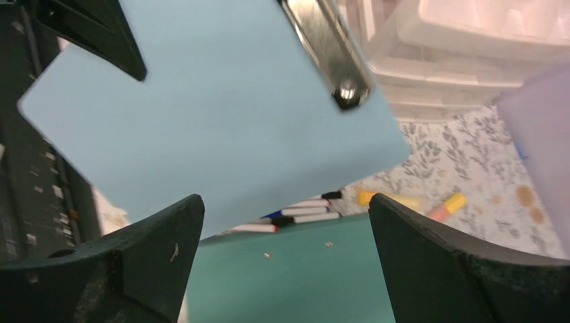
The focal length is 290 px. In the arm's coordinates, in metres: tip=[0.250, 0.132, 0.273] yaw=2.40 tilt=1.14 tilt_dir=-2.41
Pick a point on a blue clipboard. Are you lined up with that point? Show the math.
Blue clipboard: at (230, 130)
Spot straight below the gripper: (256, 219)
Offset right in the image ≈ -0.029 m
Offset up in the image ≈ 0.067 m
Image right, in the arm's axes = (cos(yaw), sin(yaw)) = (cos(2.40), sin(2.40)) = (-0.737, 0.675)
Image up, in the arm's axes = (-sin(yaw), cos(yaw)) = (-0.675, -0.737)
Move = offset right × image right + offset up × image up = -0.029 × (-0.737, 0.675) + 0.067 × (-0.675, -0.737) = (-0.024, -0.069) m
Goal = tip + move = (0.250, 0.132) + (-0.024, -0.069) = (0.226, 0.063) m
Distance to move = √((-0.024)² + (-0.069)²) = 0.073 m
Lined up (within 0.02 m)? 0.073 ≥ 0.02, so no
